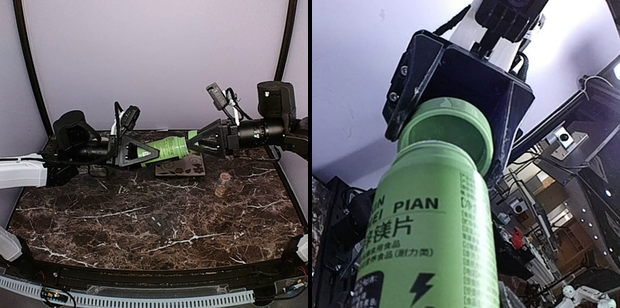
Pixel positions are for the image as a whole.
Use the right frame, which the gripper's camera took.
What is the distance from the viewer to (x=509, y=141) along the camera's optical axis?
153mm

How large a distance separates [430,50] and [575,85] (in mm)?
720

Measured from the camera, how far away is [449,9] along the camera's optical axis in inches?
23.43

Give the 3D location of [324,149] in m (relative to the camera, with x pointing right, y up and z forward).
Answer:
(-0.372, 0.013, 0.671)

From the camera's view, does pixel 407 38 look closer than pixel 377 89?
Yes

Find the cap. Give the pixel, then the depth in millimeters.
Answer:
(445, 126), 143 millimeters

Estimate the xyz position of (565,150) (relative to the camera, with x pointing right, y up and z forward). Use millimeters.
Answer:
(302, 12, 807)

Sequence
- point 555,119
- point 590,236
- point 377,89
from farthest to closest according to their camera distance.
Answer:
point 590,236
point 555,119
point 377,89

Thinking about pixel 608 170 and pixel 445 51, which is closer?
pixel 445 51

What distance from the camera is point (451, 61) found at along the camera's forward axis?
0.186m

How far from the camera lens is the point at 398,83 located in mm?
186

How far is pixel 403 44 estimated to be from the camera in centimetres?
60.8

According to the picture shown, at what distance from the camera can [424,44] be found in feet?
0.552

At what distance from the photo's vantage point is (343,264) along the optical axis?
49.9 cm

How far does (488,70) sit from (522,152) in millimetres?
647

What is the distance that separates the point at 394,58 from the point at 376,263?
61.8 cm

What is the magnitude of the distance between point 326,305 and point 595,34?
93.5 cm

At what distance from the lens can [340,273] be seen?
1.555 ft
